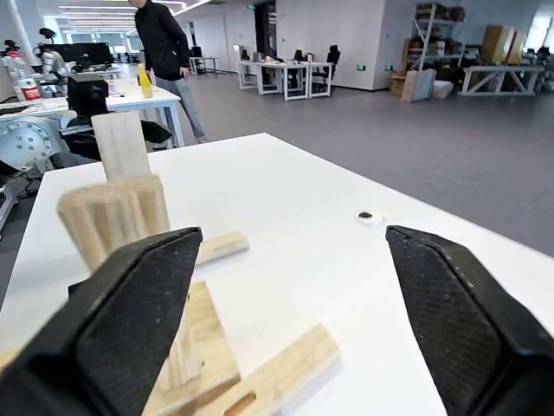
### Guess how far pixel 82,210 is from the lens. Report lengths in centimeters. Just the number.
14.5

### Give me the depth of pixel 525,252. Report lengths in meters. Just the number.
0.376

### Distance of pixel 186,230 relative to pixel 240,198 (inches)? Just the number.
17.9

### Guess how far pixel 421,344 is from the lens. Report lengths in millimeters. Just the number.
77

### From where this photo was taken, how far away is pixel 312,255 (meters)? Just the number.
0.389

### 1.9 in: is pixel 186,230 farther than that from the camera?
Yes.

